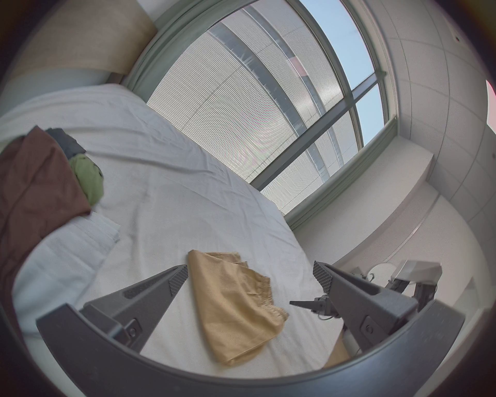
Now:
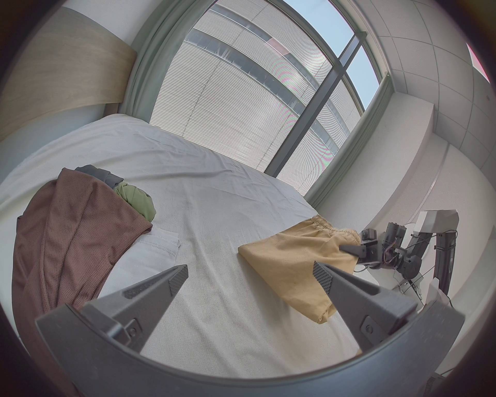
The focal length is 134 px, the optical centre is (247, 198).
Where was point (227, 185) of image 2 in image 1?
[201, 187]
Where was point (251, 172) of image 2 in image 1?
[235, 179]
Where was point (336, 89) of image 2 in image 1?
[341, 120]
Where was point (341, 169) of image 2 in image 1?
[327, 198]
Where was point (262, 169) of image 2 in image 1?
[249, 180]
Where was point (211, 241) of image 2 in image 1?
[156, 245]
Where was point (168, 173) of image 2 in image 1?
[139, 157]
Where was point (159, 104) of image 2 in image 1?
[162, 87]
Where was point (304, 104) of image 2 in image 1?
[307, 127]
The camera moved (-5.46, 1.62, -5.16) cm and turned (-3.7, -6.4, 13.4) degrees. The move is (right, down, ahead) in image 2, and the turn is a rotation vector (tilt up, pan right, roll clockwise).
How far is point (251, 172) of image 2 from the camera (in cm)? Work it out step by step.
Match in image 1: (235, 179)
Lens distortion: small
Corrected for the turn = (235, 179) rotated by (3.7, 6.4, -13.4) degrees = (245, 172)
Parallax in x = 245 − 251 = -6 px, too small to triangulate
Depth by eye ≈ 116.5 cm
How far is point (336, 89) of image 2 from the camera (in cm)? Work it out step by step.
Match in image 1: (341, 120)
Lens distortion: too large to triangulate
Depth by eye ≈ 116.1 cm
